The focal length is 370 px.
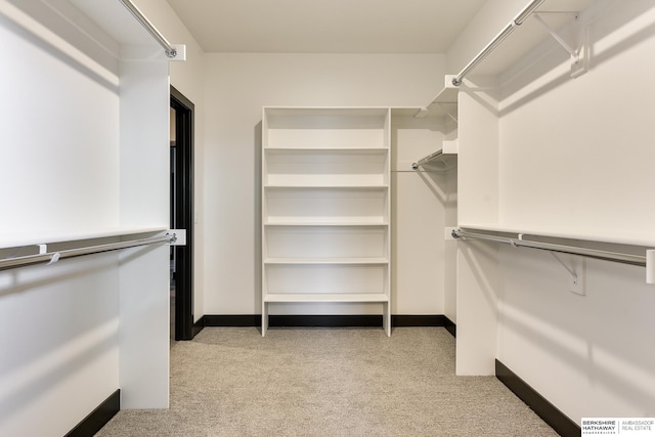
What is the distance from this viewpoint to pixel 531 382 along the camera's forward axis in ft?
6.35

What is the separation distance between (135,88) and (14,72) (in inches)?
24.0

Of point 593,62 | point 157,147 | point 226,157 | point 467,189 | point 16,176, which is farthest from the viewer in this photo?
point 226,157

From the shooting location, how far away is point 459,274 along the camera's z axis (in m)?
2.29

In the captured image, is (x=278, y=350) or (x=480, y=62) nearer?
(x=480, y=62)

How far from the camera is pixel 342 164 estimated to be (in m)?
3.27

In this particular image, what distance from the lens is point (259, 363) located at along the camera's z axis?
2.49 meters

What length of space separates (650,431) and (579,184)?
92cm

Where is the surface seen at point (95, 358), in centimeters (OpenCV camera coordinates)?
(-107, 65, 171)

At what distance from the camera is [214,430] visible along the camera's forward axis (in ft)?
5.65

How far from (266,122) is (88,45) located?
5.15 feet

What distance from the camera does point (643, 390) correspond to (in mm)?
1279

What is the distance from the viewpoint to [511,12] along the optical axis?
2148 millimetres

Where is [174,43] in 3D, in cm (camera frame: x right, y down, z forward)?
(-108, -124, 261)

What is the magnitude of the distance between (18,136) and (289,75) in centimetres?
235

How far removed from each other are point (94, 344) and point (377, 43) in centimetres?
288

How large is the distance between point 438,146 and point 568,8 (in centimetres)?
181

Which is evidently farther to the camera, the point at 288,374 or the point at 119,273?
the point at 288,374

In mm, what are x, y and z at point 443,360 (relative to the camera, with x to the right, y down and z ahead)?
(804, 985, 2555)

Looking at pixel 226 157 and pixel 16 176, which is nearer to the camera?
pixel 16 176

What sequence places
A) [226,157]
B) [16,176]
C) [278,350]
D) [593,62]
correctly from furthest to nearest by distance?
[226,157] > [278,350] > [593,62] > [16,176]

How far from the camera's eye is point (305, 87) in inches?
129

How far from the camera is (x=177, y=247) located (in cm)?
300
